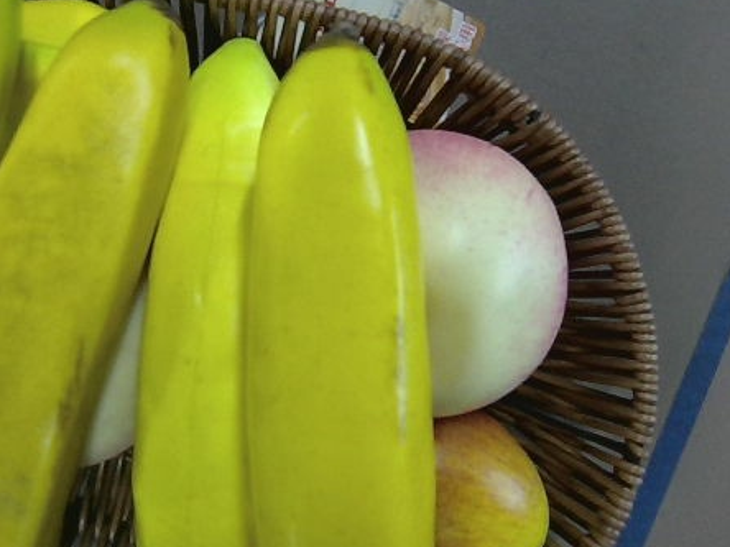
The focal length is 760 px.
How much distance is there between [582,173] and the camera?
23.3 centimetres

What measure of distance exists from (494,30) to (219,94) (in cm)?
11.8

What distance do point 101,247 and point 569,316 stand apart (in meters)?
0.154

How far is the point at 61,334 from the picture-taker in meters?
0.168

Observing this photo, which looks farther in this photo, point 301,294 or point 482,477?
point 482,477

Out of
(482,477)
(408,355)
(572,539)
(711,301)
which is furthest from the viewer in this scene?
(711,301)

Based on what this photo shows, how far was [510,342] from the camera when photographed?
19.8cm

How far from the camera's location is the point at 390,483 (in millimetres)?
162

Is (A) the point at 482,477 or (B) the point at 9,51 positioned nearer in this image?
(B) the point at 9,51

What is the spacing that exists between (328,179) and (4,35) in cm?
8.7

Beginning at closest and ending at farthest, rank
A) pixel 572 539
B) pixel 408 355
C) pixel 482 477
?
pixel 408 355, pixel 482 477, pixel 572 539

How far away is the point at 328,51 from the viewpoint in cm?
17.1

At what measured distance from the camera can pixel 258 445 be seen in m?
0.172

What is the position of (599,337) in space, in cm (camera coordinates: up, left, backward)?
(-2.0, -7.4, -24.9)

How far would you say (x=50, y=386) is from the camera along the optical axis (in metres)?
0.169

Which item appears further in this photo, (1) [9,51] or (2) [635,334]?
(2) [635,334]

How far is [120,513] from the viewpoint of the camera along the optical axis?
0.891ft

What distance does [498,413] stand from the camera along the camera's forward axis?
10.66 inches

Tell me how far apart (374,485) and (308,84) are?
88 mm

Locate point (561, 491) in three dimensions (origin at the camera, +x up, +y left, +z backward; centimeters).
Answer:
(-7.1, -6.4, -25.7)

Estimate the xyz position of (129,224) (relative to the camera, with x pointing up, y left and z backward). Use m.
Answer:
(0.011, 0.055, -0.172)

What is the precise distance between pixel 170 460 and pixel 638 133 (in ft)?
0.645

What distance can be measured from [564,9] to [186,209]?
16.3 centimetres
